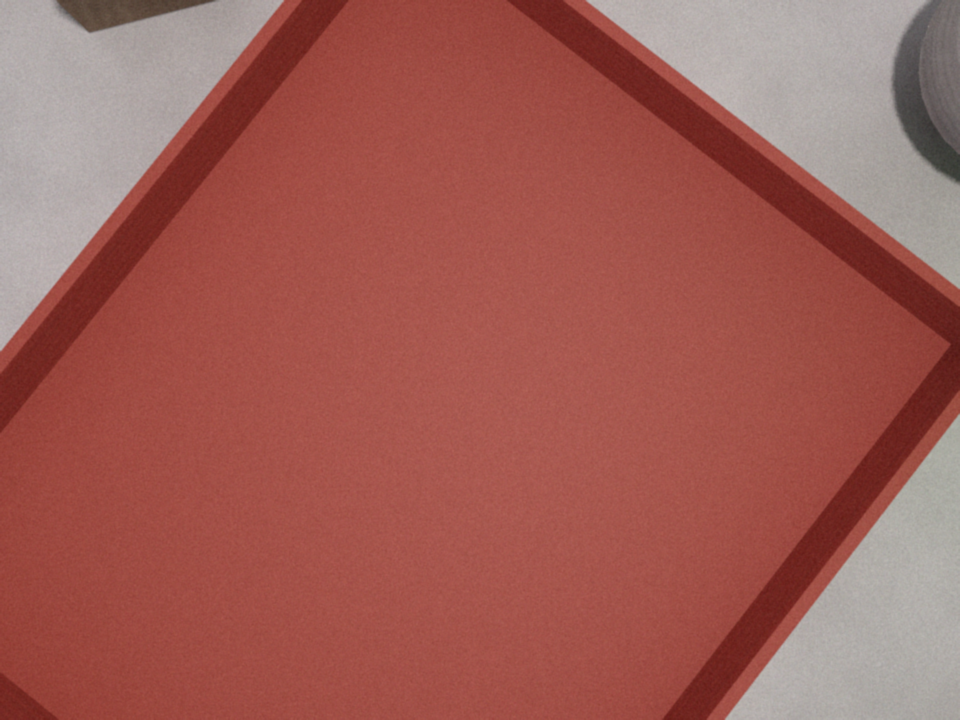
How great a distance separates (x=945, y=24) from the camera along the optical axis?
0.253 metres

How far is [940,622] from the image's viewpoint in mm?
281

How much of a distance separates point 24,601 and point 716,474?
180mm

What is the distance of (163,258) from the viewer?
28.3 cm

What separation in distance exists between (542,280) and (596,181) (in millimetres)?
29

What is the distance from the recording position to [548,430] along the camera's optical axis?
0.921 feet

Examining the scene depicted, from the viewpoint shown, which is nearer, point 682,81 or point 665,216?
point 682,81

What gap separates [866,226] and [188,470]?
178mm

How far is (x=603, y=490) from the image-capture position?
280 mm

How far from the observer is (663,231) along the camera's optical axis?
0.928 feet

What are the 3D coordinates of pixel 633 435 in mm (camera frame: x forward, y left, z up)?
(281, -40, -19)

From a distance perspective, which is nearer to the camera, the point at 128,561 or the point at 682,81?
the point at 682,81

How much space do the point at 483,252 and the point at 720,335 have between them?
2.56 inches

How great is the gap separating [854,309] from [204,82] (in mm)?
180

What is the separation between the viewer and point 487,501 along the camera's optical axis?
280 millimetres

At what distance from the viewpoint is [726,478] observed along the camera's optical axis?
0.919ft

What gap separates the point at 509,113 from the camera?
284 millimetres

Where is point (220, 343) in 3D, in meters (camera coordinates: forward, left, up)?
(0.282, 0.067, 0.004)

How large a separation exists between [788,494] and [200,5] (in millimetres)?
200

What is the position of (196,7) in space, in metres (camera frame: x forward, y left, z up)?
(0.289, 0.075, 0.093)
